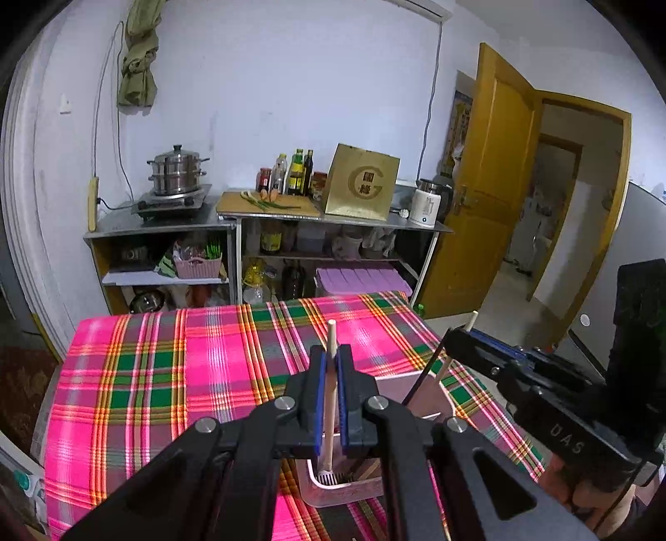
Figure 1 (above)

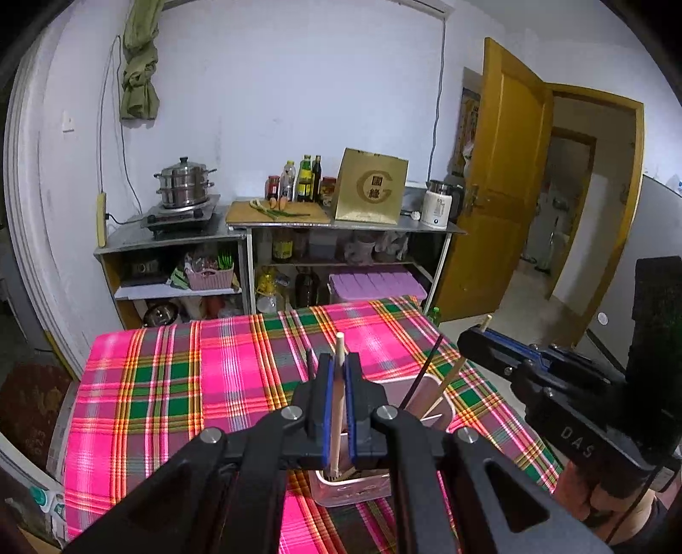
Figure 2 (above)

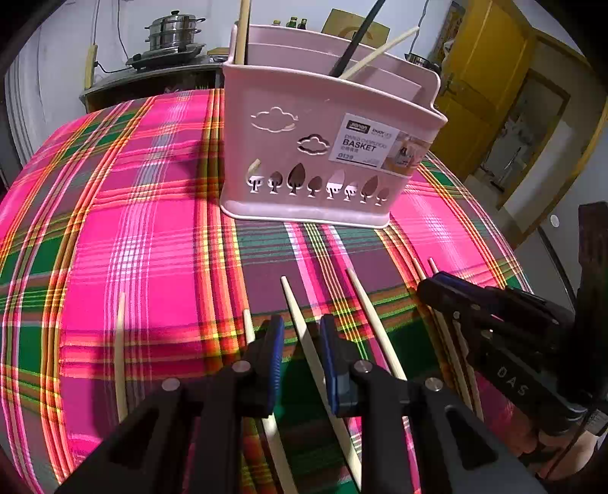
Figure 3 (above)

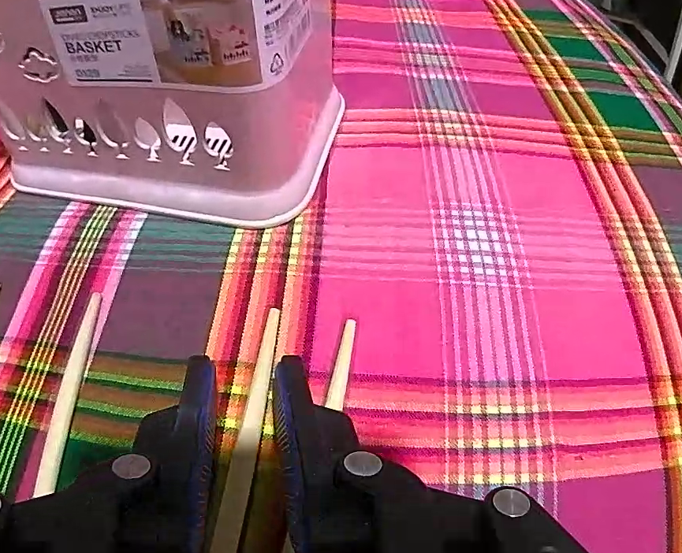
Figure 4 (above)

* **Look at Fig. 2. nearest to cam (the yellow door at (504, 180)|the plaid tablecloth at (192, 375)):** the plaid tablecloth
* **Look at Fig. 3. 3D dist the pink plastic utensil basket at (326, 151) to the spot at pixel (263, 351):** 12 cm
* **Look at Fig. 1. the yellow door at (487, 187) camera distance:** 130 cm
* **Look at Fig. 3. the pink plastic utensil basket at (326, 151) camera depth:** 13 cm
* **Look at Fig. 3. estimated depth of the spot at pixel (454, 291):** 13 cm
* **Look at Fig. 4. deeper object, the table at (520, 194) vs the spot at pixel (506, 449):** the table at (520, 194)
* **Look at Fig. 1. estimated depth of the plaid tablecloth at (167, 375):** 33 cm
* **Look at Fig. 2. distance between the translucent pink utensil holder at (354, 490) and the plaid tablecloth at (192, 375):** 32 cm
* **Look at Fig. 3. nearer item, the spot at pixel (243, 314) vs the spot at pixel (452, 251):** the spot at pixel (243, 314)
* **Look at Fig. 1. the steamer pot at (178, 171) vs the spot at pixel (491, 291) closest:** the steamer pot at (178, 171)
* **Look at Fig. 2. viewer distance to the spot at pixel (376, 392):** 9 cm
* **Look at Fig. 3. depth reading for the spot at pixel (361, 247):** 18 cm
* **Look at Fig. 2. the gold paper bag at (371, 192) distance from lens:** 106 cm
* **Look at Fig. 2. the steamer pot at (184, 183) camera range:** 92 cm
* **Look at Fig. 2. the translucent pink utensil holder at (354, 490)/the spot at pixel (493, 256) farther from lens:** the spot at pixel (493, 256)
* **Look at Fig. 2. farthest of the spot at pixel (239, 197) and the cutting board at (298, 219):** the spot at pixel (239, 197)
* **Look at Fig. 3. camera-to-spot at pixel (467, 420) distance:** 5 cm
